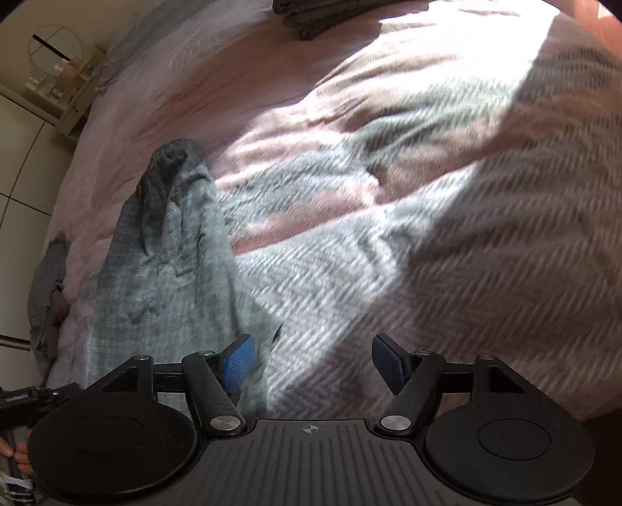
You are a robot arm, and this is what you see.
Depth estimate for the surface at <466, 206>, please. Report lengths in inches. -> roughly 7.3 inches
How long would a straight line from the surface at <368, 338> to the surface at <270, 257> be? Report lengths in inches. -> roughly 4.4 inches
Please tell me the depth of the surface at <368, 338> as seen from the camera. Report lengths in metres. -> roughly 0.182 metres
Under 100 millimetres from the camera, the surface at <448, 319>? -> nope
